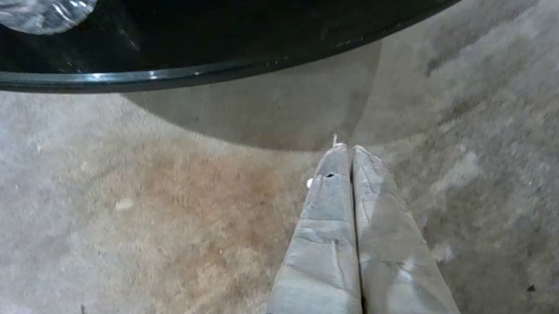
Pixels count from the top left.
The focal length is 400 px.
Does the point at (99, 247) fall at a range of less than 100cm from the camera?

Yes

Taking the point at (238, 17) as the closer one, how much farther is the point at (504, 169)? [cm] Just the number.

41.2

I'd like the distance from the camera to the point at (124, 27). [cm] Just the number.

25.5

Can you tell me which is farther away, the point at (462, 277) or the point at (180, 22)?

point at (462, 277)

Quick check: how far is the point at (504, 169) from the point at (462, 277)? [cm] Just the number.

20.5

